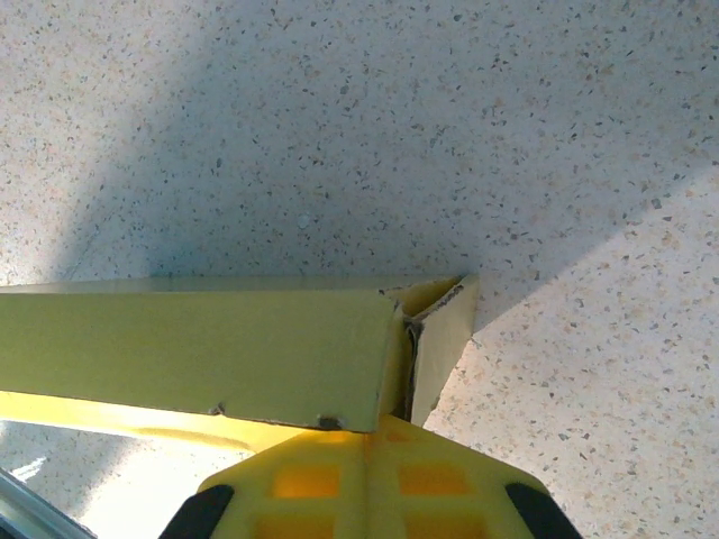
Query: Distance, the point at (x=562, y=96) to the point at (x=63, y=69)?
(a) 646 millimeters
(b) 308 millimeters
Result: b
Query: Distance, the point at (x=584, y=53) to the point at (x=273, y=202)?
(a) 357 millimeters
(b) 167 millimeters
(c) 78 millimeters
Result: b
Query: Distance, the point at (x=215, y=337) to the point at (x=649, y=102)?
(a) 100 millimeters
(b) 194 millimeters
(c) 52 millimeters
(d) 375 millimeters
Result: b
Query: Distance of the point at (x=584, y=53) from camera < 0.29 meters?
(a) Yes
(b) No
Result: a
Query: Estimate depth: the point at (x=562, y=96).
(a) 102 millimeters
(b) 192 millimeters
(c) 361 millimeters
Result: b
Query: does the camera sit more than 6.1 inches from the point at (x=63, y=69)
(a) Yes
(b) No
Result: a
